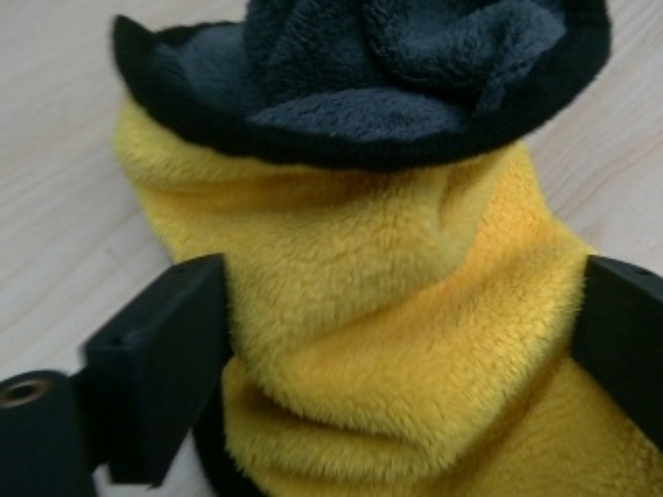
<question>Which is at a greater distance from the camera, the spot at pixel column 502, row 437 or the spot at pixel column 141, row 226? Answer in a sentence.</question>
<answer>The spot at pixel column 141, row 226 lies farther out.</answer>
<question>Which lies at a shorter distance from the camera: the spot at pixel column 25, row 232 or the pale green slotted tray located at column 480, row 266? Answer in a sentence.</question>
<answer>I can't find the pale green slotted tray in this picture.</answer>
<question>What distance separates the yellow cloth located at column 411, row 311 from the camera in cm? Tell me briefly.</question>
<answer>Estimated at 8.9cm.</answer>
